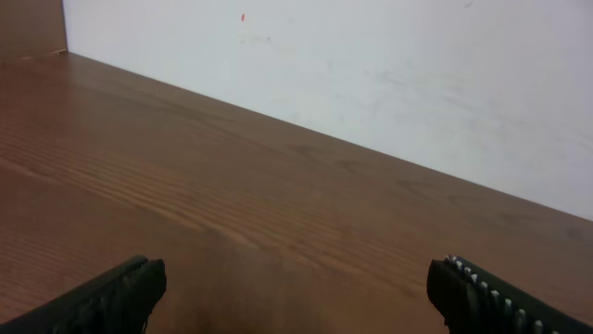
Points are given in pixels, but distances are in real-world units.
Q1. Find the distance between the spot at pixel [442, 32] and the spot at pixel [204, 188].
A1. 464 mm

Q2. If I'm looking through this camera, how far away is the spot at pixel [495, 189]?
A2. 627 mm

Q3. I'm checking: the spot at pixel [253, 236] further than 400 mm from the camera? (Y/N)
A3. N

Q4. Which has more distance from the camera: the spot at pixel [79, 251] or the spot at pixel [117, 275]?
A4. the spot at pixel [79, 251]

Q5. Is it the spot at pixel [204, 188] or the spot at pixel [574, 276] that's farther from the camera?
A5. the spot at pixel [574, 276]

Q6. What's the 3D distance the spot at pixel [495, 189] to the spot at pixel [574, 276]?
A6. 219 mm

